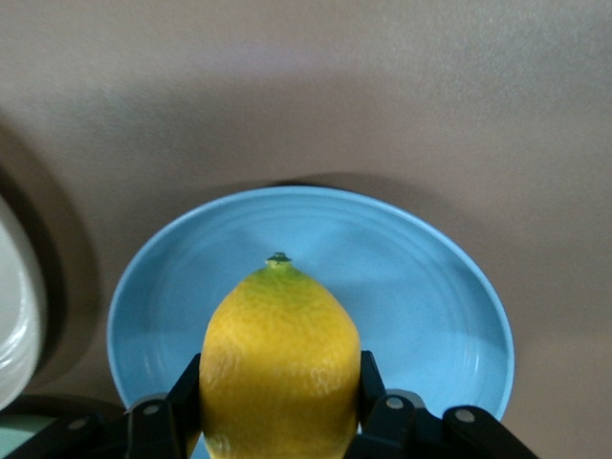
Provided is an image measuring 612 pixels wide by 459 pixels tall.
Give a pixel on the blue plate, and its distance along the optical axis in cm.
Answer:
(430,316), 18.2 cm

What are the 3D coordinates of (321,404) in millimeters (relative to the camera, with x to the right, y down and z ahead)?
(4, 52, 111)

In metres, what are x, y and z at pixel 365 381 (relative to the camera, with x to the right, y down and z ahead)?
(0.020, 0.053, 0.129)

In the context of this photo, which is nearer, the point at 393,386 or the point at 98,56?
the point at 98,56

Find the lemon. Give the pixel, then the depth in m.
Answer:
(279, 367), 0.109 m

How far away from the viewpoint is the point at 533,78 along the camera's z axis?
0.488ft

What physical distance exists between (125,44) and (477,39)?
146 millimetres

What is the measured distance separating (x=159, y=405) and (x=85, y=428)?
0.064ft

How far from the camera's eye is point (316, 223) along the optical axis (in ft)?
0.547

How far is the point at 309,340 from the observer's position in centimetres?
11.5

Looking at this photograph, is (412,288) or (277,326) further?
(412,288)

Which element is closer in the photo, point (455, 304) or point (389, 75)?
point (389, 75)

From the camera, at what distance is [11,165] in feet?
0.596

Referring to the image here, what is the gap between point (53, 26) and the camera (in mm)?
157

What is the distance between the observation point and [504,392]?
170 millimetres

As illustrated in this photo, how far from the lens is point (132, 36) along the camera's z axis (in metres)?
0.156

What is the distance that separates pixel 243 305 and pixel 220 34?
0.111m

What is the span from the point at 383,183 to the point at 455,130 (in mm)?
37

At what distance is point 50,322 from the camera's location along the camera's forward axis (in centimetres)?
21.6
